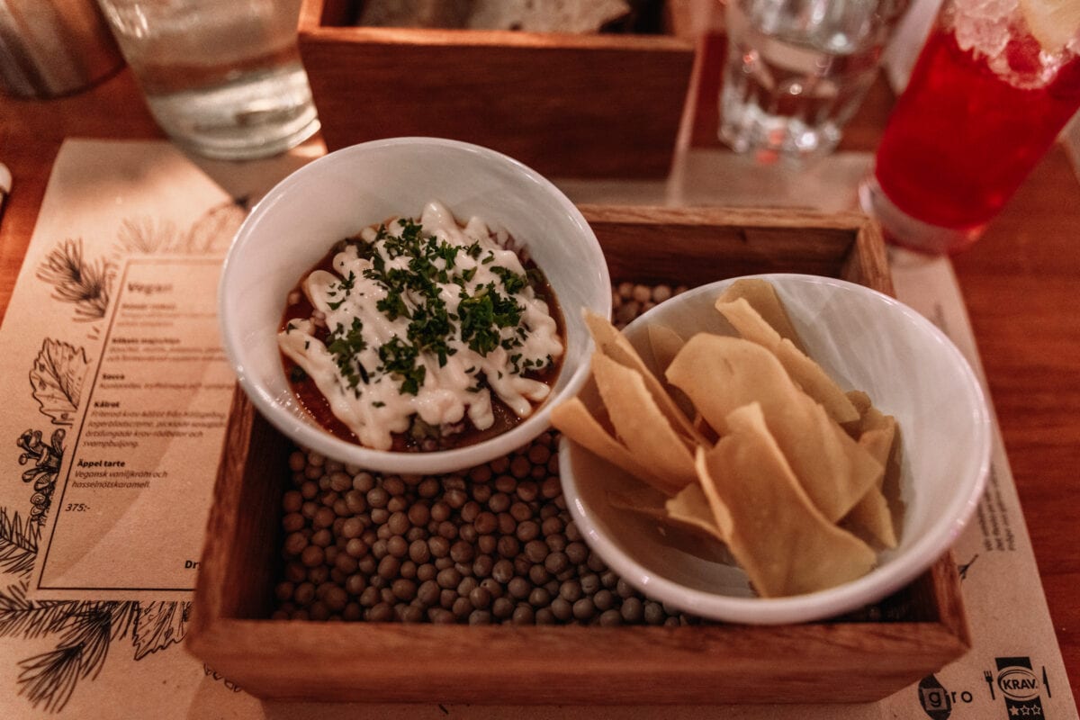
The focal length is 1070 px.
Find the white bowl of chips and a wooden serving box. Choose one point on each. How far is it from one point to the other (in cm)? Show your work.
White bowl of chips: pixel (789, 465), depth: about 30.2 cm
Wooden serving box: pixel (571, 649), depth: about 29.2 cm
Gap in the image plane: about 7.9 cm
Depth gap = 30.2 - 29.2 = 1.0 cm
Total distance = sqrt(gap in the image plane^2 + depth gap^2) = sqrt(7.9^2 + 1.0^2) = 8.0 cm
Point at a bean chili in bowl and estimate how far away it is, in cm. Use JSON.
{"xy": [422, 334], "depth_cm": 33.2}
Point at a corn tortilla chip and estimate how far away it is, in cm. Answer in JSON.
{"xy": [783, 416], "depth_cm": 30.2}
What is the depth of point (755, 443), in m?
0.291
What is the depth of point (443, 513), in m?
0.354
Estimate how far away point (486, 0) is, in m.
0.465
